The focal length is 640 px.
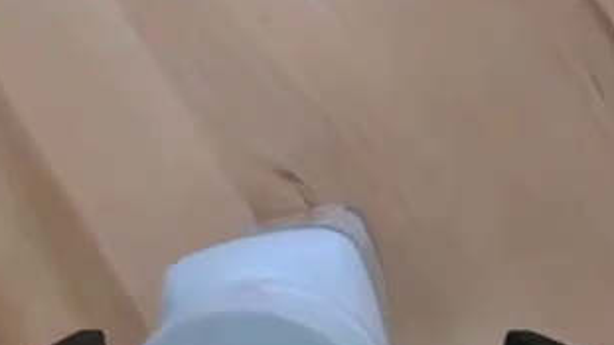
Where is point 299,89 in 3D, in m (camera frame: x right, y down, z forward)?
(-0.002, -0.020, 0.163)

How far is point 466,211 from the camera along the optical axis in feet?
0.523

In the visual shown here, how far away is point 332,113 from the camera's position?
6.39 inches

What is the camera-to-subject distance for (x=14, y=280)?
173 mm

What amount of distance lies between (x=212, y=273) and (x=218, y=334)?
0.062 feet

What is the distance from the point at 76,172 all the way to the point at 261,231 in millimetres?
53

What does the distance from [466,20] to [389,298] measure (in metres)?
0.069

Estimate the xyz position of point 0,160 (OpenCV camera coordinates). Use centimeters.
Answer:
(-8.5, -0.3, 17.2)

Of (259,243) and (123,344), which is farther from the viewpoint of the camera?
(123,344)

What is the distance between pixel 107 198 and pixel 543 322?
0.116m

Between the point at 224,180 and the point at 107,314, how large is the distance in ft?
0.164

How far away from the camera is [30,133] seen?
6.74 inches

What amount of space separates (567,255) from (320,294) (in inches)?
3.55

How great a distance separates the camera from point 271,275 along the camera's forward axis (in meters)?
0.097

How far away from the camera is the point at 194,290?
3.81 inches

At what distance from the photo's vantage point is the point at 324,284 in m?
0.096

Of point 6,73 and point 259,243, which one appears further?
point 6,73

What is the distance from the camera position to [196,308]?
0.278ft

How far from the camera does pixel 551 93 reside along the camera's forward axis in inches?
6.18

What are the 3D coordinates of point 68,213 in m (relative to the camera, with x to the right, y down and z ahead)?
(-0.066, 0.011, 0.171)

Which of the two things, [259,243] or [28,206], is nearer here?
[259,243]
